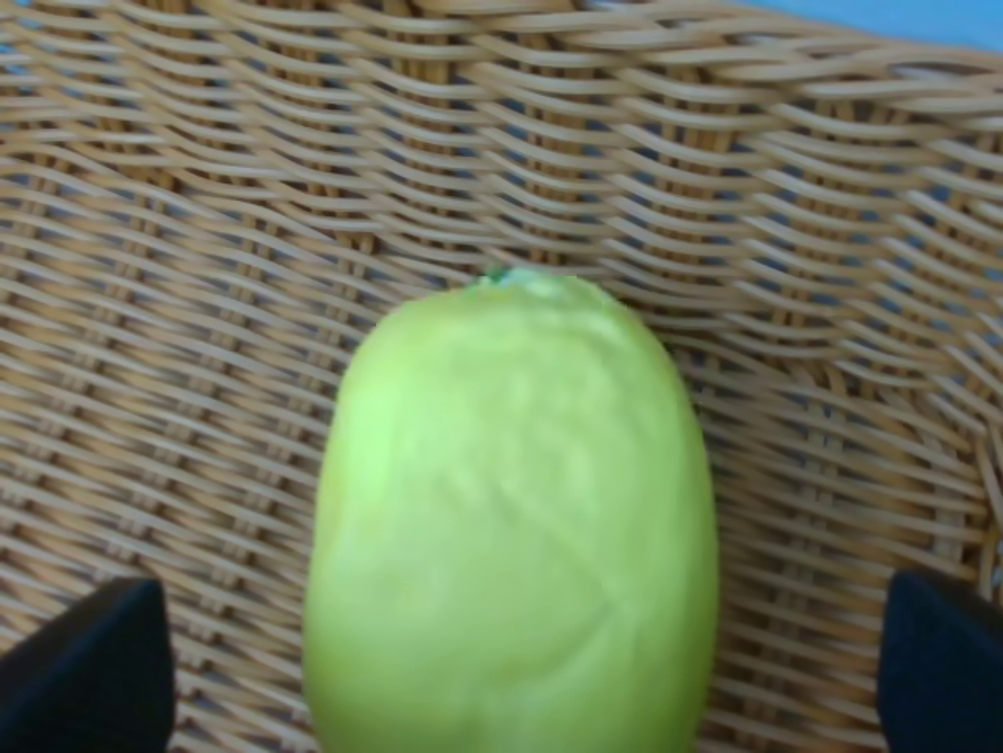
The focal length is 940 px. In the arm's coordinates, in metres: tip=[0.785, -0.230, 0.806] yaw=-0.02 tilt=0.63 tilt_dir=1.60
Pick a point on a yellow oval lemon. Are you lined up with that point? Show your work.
Yellow oval lemon: at (514, 535)
Where the gripper would land, going straight down: (537, 624)
Error right in the picture ≈ -0.002 m
Error up in the picture ≈ 0.012 m
Picture right, in the arm's axes = (cos(yaw), sin(yaw)) = (cos(-0.02), sin(-0.02)) = (1.000, -0.020)
Picture up, in the arm's axes = (-sin(yaw), cos(yaw)) = (0.020, 1.000)
Move = error right · picture right + error up · picture up = -0.002 · (1.000, -0.020) + 0.012 · (0.020, 1.000) = (-0.002, 0.012) m
New position = tip + move = (0.785, -0.230) + (-0.002, 0.012) = (0.783, -0.218) m
Length of the move = √((-0.002)² + 0.012²) = 0.012 m
Lined up (within 0.02 m)? 0.012 < 0.02, so yes
